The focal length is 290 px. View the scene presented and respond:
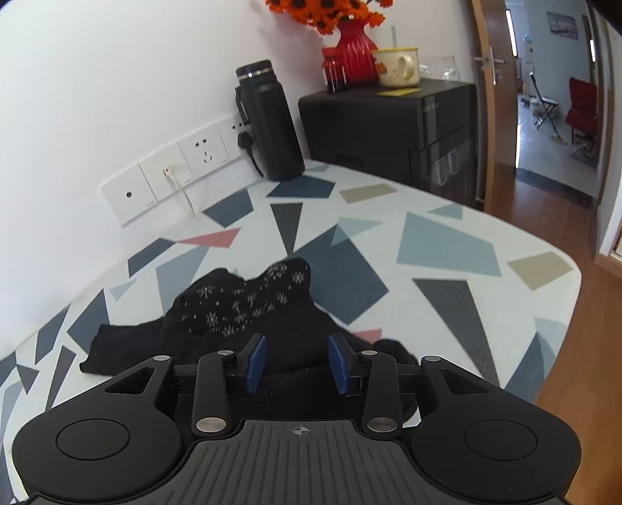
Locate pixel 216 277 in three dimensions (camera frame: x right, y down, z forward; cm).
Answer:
(-9.6, 0.5, 34.6)

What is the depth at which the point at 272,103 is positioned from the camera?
469 millimetres

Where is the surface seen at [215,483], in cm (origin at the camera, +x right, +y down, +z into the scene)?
(-1.4, 3.7, 4.0)

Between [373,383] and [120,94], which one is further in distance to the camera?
[120,94]

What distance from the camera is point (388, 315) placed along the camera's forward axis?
275 millimetres

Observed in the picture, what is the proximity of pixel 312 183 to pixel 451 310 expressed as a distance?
362mm

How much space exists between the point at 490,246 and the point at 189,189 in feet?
1.74

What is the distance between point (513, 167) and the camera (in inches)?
61.71

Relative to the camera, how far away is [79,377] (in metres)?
0.31

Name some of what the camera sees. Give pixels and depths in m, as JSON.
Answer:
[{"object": "black garment", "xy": [241, 310], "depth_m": 0.269}]

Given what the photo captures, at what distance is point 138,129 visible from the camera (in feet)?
1.43

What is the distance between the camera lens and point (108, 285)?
463 mm

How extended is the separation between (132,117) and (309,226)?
38.3cm

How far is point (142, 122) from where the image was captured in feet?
1.42

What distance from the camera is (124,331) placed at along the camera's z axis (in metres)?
0.34

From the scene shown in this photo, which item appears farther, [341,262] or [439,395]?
[341,262]

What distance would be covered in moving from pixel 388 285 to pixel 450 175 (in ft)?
1.25

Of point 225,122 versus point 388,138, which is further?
point 225,122
